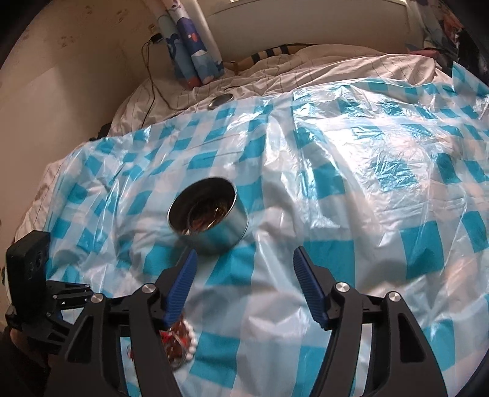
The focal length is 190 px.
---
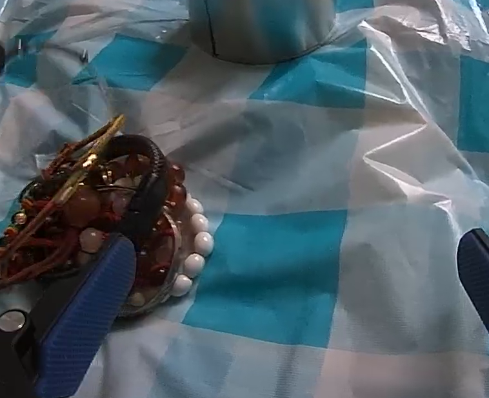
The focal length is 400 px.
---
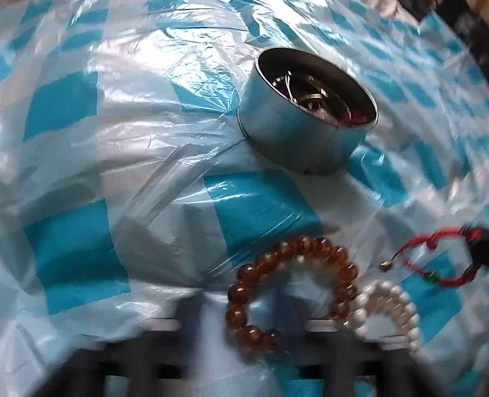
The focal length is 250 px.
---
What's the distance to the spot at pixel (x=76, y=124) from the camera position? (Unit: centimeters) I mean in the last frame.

11.9

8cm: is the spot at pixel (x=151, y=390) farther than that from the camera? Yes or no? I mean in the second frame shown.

yes

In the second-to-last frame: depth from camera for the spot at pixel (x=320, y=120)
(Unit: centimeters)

17.8

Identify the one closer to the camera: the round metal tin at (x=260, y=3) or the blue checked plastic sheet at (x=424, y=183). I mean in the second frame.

blue checked plastic sheet

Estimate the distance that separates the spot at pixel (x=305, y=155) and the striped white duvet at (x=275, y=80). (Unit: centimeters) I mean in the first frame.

46.9

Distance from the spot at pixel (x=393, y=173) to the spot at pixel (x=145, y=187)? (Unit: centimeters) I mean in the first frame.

43.6

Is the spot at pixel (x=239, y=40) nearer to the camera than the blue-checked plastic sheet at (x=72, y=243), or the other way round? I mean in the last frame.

blue-checked plastic sheet at (x=72, y=243)

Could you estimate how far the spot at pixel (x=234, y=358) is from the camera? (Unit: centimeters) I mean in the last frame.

10.0

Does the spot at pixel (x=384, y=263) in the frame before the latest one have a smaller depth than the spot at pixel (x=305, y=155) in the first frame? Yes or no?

yes

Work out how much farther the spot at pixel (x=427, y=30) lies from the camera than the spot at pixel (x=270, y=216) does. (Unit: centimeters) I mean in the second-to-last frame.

3.1

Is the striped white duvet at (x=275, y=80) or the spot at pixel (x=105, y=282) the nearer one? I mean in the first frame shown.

spot at pixel (x=105, y=282)

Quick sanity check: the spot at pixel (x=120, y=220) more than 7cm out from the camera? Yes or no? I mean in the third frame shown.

yes

